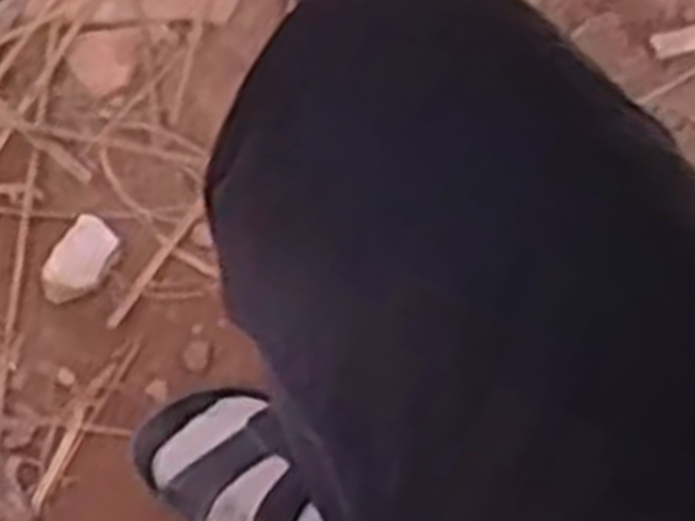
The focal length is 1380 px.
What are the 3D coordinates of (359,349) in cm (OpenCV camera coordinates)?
(0.5, 3.4, 53.2)

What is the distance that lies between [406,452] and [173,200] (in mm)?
465

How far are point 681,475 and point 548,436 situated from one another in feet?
0.179

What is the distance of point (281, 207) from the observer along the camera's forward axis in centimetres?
53.6

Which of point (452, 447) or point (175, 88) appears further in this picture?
point (175, 88)

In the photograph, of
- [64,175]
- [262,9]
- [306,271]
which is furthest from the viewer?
[262,9]

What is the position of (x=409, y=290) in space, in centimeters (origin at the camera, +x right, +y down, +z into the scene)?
(2.4, 1.2, 53.3)

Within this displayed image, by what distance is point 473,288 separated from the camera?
0.535 m

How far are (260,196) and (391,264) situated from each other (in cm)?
5.8

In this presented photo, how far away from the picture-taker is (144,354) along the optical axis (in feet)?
3.040

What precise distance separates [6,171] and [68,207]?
5.0cm

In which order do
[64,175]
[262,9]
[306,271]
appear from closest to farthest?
[306,271] → [64,175] → [262,9]

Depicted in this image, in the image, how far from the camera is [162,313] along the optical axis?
93.5cm

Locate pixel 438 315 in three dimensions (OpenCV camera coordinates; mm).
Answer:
(35, 21, 535)

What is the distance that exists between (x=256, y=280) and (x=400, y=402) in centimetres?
7.3

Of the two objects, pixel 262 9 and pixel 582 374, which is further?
pixel 262 9

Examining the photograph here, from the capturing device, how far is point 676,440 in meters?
0.544

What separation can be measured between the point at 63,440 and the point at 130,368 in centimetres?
6.4

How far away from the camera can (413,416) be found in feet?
1.751

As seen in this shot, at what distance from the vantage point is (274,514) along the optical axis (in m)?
0.816

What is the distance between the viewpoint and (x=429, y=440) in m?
0.534

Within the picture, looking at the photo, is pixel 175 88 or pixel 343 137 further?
pixel 175 88

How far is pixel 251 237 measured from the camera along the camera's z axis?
53.8cm
